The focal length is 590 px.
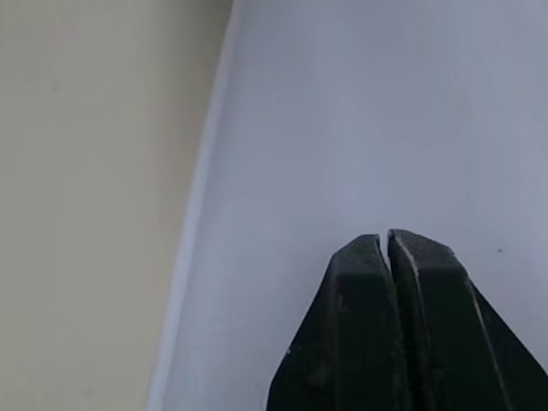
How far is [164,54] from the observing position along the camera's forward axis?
0.144 m

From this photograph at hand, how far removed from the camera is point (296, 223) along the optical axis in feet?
0.347

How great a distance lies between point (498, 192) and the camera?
11.1cm

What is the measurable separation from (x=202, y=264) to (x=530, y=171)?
67 millimetres

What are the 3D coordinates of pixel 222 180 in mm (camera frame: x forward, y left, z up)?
(113, 10, 5)

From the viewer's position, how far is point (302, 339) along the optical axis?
2.80 inches

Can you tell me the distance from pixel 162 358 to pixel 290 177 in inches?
1.55

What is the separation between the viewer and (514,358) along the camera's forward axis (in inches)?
2.51

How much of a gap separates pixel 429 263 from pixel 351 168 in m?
0.040

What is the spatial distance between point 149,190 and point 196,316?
0.033 metres

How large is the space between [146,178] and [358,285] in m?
0.065

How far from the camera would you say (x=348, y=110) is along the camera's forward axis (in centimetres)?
11.7

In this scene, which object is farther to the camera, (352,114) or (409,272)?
(352,114)

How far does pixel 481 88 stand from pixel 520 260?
0.128 ft

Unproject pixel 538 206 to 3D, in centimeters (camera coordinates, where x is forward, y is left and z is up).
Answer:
(11.1, -5.2, 0.0)

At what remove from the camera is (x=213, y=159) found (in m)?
0.119

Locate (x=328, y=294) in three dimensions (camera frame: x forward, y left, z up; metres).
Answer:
(0.074, -0.007, -0.011)

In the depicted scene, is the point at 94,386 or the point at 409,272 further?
the point at 94,386

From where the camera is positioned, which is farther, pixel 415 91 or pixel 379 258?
pixel 415 91

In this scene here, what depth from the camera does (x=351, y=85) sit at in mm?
120

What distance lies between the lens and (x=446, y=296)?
0.069 meters
